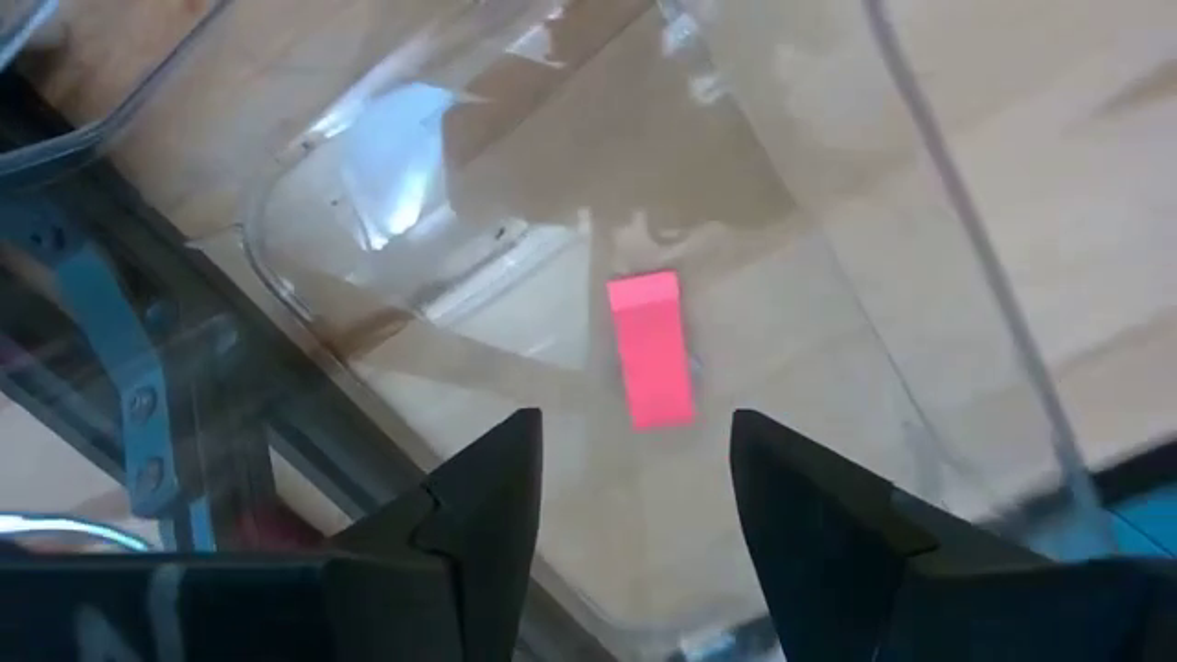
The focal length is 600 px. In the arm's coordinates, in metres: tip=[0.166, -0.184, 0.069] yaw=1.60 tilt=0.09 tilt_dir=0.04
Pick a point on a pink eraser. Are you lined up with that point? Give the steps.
Pink eraser: at (644, 295)
Going straight down, the gripper lands at: (625, 278)
Gap right in the picture ≈ 0.007 m
Gap up in the picture ≈ -0.005 m
Picture right, in the arm's axes = (cos(yaw), sin(yaw)) = (cos(1.60), sin(1.60)) = (-0.029, 1.000)
Picture up, in the arm's axes = (-sin(yaw), cos(yaw)) = (-1.000, -0.029)
Move = gap right * picture right + gap up * picture up = 0.007 * (-0.029, 1.000) + (-0.005) * (-1.000, -0.029) = (0.005, 0.007) m
Goal = tip + move = (0.166, -0.184) + (0.005, 0.007) = (0.171, -0.177) m
Length of the move = sqrt(0.005^2 + 0.007^2) = 0.009 m
Lined up (within 0.02 m)? 0.009 < 0.02, so yes
